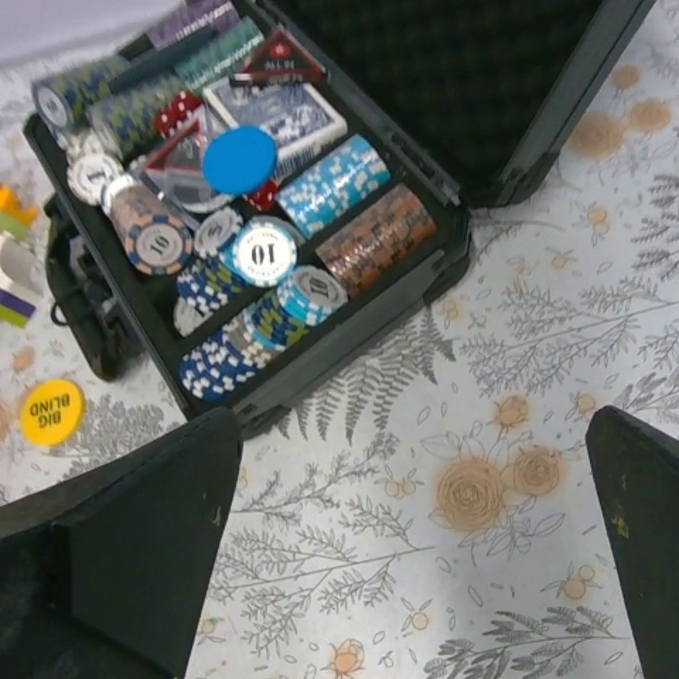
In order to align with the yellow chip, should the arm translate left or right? Left
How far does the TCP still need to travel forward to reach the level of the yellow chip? 16.7 cm
